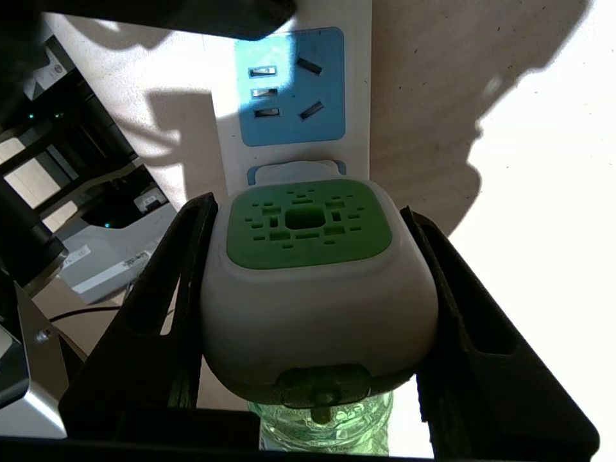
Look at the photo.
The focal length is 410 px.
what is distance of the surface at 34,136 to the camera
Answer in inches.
approximately 26.0 in
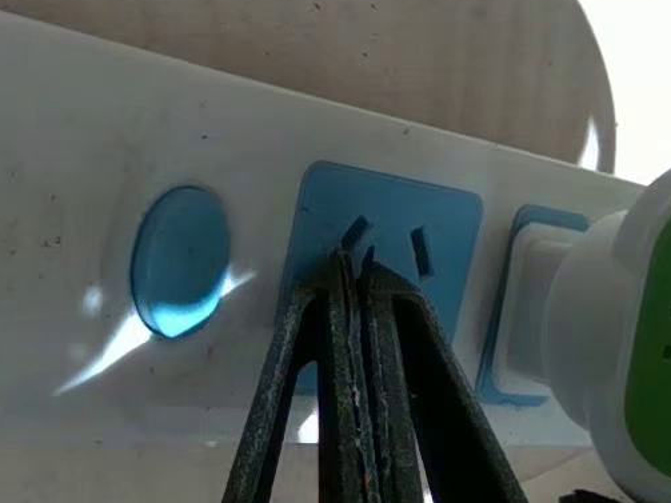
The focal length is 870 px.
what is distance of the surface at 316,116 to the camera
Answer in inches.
approximately 5.3 in
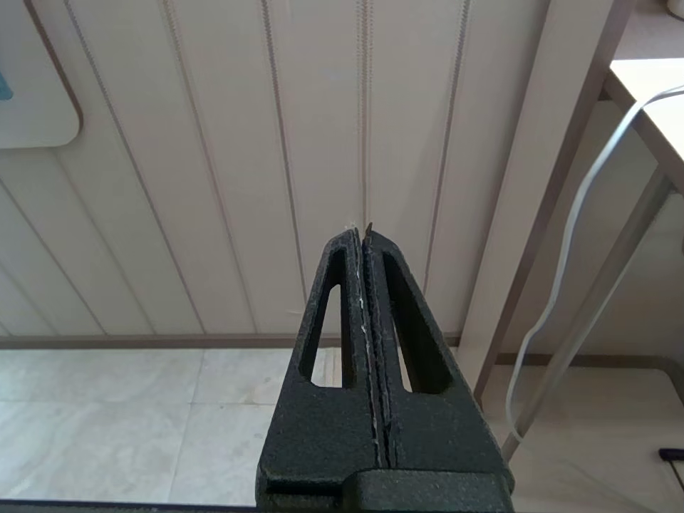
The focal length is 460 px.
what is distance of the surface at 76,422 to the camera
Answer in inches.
approximately 34.3 in
